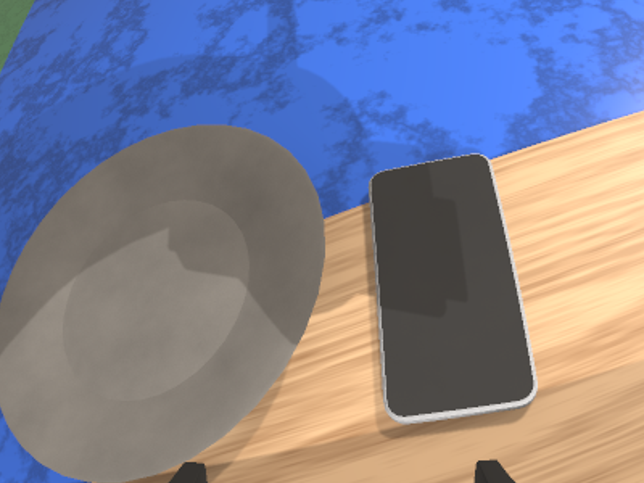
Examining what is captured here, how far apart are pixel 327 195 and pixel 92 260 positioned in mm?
177

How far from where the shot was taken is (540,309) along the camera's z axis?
0.274m

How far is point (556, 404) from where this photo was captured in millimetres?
246

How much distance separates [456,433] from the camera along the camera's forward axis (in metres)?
0.254

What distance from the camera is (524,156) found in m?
0.328

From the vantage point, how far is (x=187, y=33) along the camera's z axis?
1.762 ft

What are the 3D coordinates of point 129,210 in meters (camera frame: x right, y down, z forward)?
(-0.141, -0.025, 0.404)

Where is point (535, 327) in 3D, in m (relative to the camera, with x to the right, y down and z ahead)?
(0.107, 0.042, 0.270)

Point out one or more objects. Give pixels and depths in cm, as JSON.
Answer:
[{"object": "plate", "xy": [158, 303], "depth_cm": 34.9}, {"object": "phone", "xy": [448, 293], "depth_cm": 28.6}]

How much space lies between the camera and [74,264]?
393 mm

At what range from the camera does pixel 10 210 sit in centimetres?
48.0

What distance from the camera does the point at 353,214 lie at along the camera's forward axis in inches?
13.51
